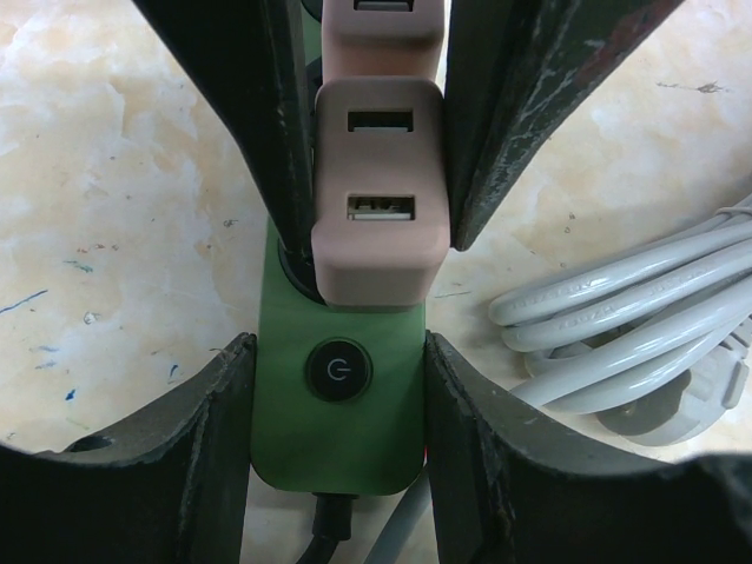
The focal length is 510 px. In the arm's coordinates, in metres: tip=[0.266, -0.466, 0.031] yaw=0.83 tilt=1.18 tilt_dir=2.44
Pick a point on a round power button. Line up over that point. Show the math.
Round power button: pixel (337, 371)
Spot straight below the gripper: (340, 348)
Offset right in the image ≈ 0.002 m
Offset up in the image ≈ -0.009 m
Image right, in the arm's axes = (cos(yaw), sin(yaw)) = (cos(0.83), sin(0.83)) = (0.675, 0.738)
Image up, in the arm's axes = (-sin(yaw), cos(yaw)) = (-0.738, 0.675)
Move = offset right · image right + offset up · image up = 0.002 · (0.675, 0.738) + (-0.009) · (-0.738, 0.675) = (0.008, -0.005) m
Goal = tip + move = (0.266, -0.466) + (0.008, -0.005) = (0.274, -0.471) m
Length of the move = √(0.008² + (-0.005)²) = 0.009 m
Lined up to begin with (within 0.02 m)? 0.009 < 0.02, so yes
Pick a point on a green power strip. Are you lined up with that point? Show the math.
Green power strip: pixel (330, 446)
Spot straight below the gripper: (340, 348)
Offset right in the image ≈ -0.001 m
Offset up in the image ≈ -0.028 m
Image right, in the arm's axes = (cos(yaw), sin(yaw)) = (cos(0.83), sin(0.83)) = (0.675, 0.738)
Image up, in the arm's axes = (-sin(yaw), cos(yaw)) = (-0.738, 0.675)
Move = offset right · image right + offset up · image up = -0.001 · (0.675, 0.738) + (-0.028) · (-0.738, 0.675) = (0.020, -0.020) m
Goal = tip + move = (0.266, -0.466) + (0.020, -0.020) = (0.286, -0.486) m
Length of the move = √(0.020² + (-0.020)²) = 0.028 m
Lined up (within 0.02 m)? 0.028 ≥ 0.02, so no
